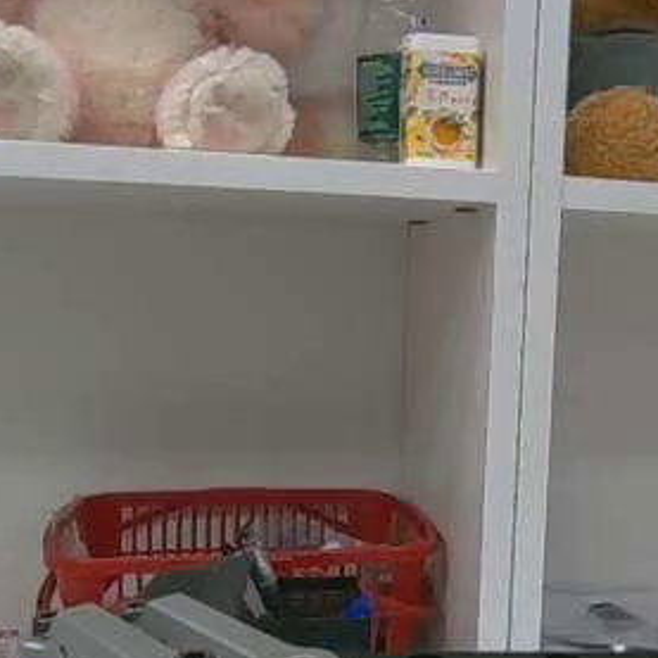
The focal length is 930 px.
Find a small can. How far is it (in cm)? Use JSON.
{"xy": [445, 65], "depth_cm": 53.5}
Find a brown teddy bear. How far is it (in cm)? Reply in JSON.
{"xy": [644, 100], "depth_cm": 54.9}
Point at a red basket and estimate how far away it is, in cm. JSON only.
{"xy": [143, 528], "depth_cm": 70.4}
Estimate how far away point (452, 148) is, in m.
0.538
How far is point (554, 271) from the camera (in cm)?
52.5
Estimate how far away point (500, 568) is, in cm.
53.5
